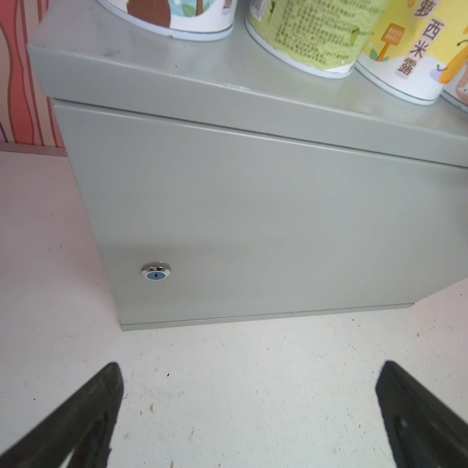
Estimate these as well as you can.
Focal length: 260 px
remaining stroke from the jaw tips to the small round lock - 13.8 cm
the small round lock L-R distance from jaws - 8.4 cm left
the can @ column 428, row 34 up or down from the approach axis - up
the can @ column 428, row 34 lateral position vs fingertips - 10.4 cm right
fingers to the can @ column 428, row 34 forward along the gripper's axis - 11.8 cm
